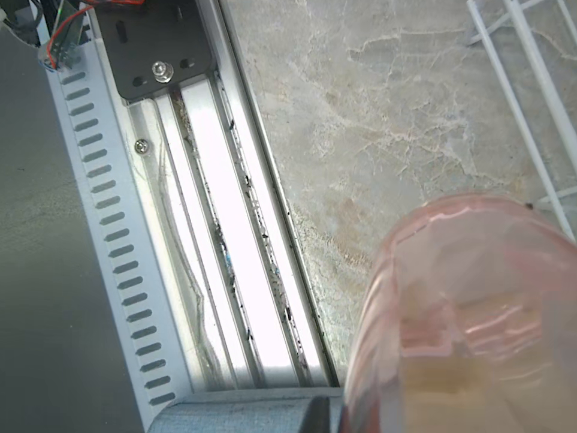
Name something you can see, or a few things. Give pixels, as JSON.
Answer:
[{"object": "pink tumbler", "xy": [541, 359]}]

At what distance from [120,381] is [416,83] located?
277mm

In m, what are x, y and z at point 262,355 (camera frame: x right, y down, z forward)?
(-0.016, 0.087, 0.284)

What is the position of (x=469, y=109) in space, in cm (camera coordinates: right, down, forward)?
(12.3, -6.8, 25.5)

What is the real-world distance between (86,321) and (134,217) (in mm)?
74

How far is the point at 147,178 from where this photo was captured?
11.65 inches

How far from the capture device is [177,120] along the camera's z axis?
294 millimetres

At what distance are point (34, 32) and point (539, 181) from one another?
0.37 m

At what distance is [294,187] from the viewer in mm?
278

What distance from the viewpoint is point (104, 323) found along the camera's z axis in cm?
30.1

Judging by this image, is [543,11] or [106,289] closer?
[543,11]

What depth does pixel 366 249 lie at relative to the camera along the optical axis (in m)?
0.27

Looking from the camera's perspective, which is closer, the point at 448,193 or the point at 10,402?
the point at 448,193

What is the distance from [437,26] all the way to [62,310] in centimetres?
31.7

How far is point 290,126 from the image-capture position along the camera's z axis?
0.913ft

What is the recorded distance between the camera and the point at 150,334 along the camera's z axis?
0.29m

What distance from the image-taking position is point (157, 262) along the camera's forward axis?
0.966 feet
